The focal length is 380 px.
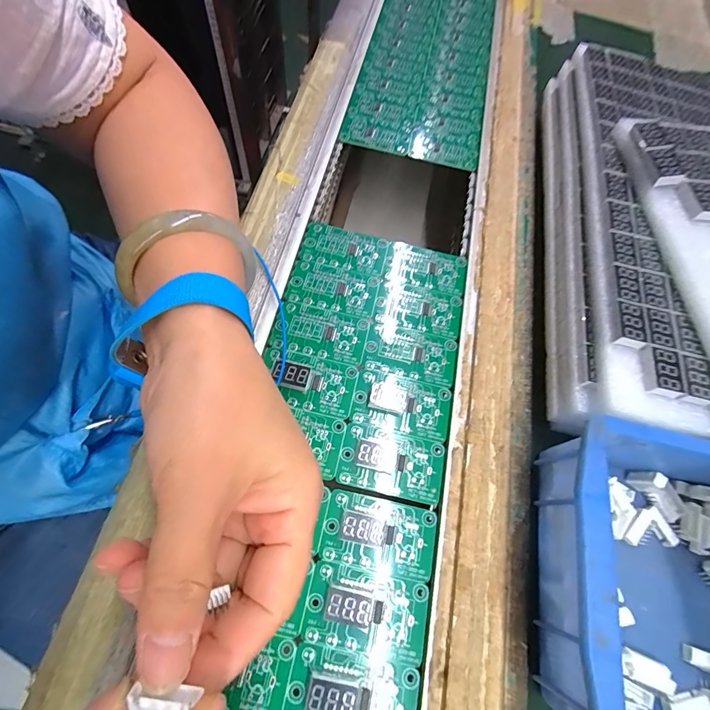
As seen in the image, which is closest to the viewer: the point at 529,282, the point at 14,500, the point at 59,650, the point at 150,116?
the point at 59,650

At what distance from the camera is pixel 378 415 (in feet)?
0.79

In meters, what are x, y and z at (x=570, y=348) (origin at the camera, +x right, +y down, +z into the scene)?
(0.123, -0.004, 0.217)

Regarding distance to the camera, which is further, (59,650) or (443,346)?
(443,346)

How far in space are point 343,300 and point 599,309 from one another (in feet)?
0.52

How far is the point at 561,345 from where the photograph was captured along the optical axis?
22.6cm

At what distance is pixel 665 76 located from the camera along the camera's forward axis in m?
0.30

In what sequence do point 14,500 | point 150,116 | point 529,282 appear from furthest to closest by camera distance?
point 14,500 > point 529,282 > point 150,116

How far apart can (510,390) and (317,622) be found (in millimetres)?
171

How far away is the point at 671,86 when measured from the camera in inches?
11.57

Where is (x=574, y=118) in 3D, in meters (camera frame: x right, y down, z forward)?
(0.170, -0.183, 0.294)

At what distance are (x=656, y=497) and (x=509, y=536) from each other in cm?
8.7

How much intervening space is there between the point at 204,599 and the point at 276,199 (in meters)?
0.26

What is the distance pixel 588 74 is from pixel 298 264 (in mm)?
271

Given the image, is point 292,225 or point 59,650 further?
point 292,225

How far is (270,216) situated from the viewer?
0.933 feet

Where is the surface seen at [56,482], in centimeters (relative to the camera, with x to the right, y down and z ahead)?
(-25.3, 10.8, 32.2)

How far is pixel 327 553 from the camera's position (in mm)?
205

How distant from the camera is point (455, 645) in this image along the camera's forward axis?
0.611 ft

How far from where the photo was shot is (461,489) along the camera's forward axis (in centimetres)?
21.8

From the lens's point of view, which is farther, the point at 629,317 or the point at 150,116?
the point at 150,116

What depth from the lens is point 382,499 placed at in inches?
8.64

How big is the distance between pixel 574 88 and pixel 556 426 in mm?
273
